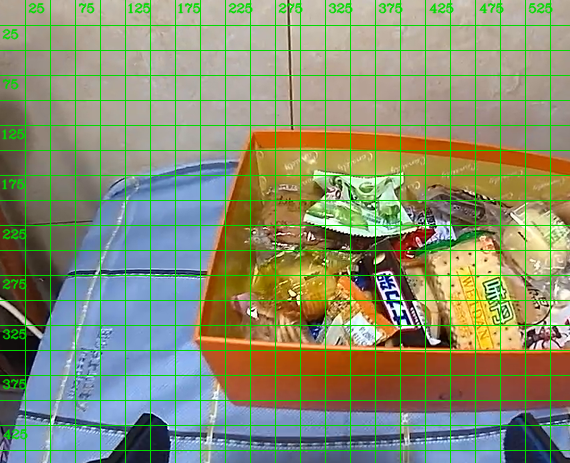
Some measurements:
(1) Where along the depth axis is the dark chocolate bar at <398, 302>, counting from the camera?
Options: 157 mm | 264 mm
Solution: 264 mm
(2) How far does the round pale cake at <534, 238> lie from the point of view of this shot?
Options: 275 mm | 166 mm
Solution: 275 mm
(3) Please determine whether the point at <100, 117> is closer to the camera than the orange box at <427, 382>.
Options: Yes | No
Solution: No
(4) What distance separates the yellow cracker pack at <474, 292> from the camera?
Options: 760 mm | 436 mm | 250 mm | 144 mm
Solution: 250 mm
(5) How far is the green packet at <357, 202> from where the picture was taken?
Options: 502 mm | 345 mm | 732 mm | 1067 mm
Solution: 345 mm
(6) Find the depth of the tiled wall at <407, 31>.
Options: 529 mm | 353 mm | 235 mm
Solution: 353 mm
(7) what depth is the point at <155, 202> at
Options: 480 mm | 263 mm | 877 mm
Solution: 480 mm
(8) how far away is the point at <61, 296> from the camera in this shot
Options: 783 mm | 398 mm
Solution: 398 mm
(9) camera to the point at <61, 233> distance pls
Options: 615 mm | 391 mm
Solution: 615 mm
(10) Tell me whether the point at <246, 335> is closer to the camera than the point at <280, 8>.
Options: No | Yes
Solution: Yes
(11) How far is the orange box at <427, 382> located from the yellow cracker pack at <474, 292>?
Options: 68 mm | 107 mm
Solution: 68 mm
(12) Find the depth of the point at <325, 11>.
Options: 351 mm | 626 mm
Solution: 351 mm
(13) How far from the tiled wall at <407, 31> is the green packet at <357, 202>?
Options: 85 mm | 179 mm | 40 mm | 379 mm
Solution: 179 mm
